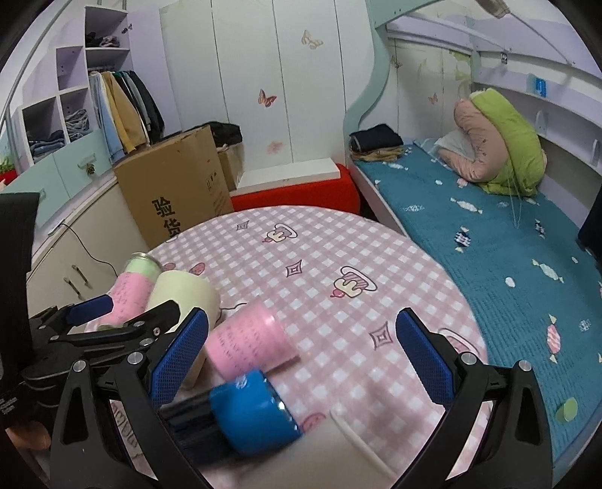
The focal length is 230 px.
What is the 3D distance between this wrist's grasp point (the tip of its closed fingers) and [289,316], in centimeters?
12.8

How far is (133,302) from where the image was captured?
223mm

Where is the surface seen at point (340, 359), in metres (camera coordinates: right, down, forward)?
(0.038, 0.109, 0.200)

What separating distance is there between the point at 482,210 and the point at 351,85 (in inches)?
44.25

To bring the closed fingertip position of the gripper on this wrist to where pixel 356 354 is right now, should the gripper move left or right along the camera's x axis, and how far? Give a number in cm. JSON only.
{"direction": "right", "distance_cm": 5.3}

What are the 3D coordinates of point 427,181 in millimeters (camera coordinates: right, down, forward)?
(672, -336, 1062)

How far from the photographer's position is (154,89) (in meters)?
1.053

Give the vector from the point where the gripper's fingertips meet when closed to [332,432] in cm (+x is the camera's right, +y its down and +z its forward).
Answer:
(1.8, 7.4, -2.6)

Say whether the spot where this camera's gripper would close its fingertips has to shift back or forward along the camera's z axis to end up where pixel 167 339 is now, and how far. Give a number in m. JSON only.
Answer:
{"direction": "back", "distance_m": 0.049}

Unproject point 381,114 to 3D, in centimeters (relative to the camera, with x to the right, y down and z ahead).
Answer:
(57.2, -91.4, 138.2)

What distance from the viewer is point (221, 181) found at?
1.147 metres

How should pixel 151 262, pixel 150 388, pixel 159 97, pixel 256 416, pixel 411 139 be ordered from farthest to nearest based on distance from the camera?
pixel 411 139, pixel 159 97, pixel 151 262, pixel 256 416, pixel 150 388

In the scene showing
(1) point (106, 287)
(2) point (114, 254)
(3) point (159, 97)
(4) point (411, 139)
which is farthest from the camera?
(4) point (411, 139)

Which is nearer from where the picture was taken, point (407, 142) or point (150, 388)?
point (150, 388)

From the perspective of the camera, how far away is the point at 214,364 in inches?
6.37

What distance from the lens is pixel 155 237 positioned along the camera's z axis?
104.5 centimetres

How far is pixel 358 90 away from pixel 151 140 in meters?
1.403

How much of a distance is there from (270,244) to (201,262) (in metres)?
0.115

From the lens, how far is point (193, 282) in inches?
8.52

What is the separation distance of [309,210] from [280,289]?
183mm

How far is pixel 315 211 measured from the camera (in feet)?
1.352

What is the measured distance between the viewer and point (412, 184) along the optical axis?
1048mm

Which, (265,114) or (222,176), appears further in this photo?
(265,114)

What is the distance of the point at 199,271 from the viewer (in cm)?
32.9

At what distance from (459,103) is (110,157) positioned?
2.035 m

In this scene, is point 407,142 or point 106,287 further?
point 407,142

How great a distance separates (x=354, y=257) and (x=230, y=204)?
43.36 inches
